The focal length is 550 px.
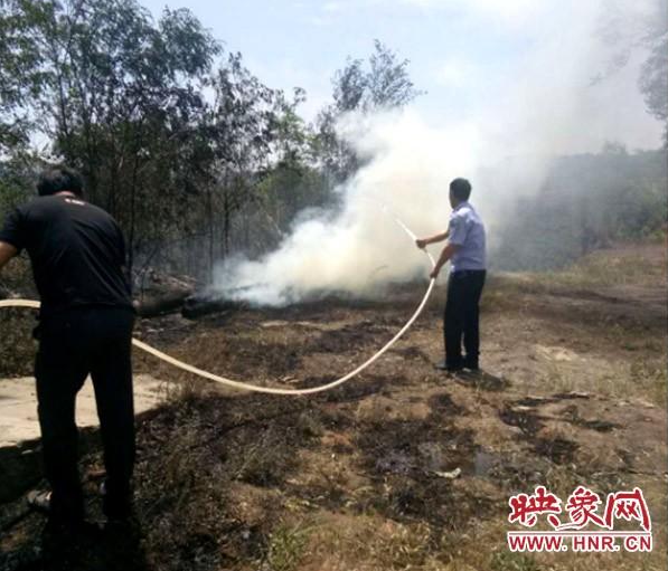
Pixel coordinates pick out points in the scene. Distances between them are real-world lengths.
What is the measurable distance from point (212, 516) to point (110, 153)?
9.29m

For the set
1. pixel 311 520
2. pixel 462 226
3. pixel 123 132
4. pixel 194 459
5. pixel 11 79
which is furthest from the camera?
pixel 123 132

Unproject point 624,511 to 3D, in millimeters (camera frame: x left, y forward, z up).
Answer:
(-1688, 3207, -1312)

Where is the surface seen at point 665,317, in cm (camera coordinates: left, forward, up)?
(-559, 932, -55)

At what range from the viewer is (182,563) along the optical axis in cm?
267

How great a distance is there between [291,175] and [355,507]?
18040 millimetres

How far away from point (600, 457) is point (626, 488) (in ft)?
1.25

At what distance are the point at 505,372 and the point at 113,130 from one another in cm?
851

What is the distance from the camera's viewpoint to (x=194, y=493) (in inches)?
125

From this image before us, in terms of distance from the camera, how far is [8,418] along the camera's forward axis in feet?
12.0

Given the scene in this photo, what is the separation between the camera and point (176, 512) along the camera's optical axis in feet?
9.86

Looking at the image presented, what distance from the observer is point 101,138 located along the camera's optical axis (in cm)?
1049

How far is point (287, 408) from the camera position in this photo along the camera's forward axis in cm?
472

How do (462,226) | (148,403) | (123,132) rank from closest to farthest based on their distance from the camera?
(148,403) → (462,226) → (123,132)

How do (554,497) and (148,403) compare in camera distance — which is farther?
(148,403)

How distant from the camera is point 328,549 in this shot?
2.72 metres

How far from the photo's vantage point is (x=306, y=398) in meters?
5.04

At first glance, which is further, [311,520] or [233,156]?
[233,156]

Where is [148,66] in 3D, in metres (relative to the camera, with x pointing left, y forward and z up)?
(3.52, 10.47, 4.16)

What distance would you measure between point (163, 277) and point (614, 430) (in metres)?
11.3

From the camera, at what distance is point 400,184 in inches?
525

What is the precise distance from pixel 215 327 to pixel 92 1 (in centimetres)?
598

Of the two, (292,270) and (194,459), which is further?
(292,270)
